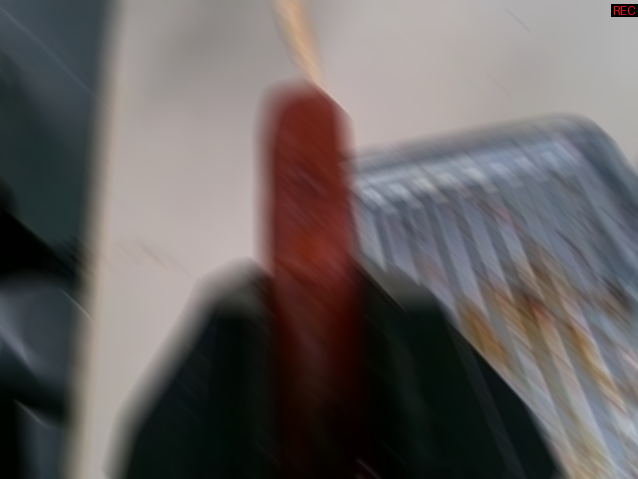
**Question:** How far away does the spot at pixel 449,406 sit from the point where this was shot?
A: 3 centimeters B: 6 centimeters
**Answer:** B

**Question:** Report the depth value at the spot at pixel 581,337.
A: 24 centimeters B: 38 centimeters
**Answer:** A

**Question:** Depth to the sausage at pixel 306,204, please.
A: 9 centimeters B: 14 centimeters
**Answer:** A

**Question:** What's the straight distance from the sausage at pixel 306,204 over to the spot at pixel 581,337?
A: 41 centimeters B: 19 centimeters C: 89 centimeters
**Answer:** B

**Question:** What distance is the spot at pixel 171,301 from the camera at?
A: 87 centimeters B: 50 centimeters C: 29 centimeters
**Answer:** C

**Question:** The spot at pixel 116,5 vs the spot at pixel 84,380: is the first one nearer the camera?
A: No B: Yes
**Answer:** A

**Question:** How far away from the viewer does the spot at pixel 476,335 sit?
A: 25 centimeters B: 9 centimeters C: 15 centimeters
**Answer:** A

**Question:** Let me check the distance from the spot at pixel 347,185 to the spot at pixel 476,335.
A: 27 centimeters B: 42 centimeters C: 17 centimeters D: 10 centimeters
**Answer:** C

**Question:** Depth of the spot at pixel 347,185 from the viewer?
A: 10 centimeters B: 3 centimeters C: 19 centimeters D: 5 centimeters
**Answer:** A

